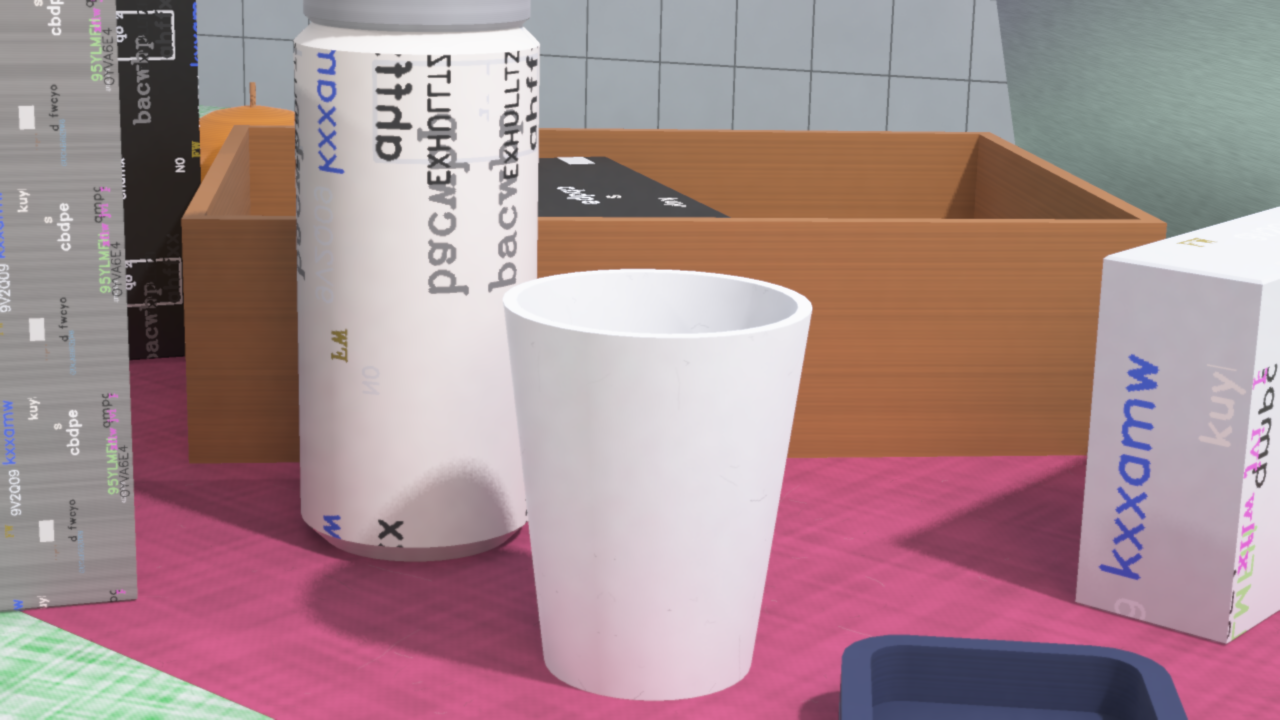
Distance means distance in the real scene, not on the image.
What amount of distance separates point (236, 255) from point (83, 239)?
12.4 cm

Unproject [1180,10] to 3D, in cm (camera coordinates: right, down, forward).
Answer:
(22.0, -14.2, 84.1)

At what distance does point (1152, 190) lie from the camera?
910 millimetres

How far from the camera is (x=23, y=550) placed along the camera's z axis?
502 millimetres

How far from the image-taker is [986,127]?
1.260 m

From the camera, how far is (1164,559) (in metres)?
0.509

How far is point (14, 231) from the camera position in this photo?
483mm

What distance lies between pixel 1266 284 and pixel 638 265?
0.675 feet

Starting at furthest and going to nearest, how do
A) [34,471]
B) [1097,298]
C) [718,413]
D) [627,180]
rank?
[627,180]
[1097,298]
[34,471]
[718,413]

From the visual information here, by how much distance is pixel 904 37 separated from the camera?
1.263 m

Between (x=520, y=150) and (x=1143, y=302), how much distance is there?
16.0 cm

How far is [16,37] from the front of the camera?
0.473 metres

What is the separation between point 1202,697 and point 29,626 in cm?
27.6

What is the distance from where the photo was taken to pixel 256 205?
31.59 inches

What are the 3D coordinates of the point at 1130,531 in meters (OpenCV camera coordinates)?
(0.122, 0.043, 0.514)

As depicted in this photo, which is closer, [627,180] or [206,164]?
[627,180]

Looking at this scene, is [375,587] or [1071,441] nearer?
[375,587]
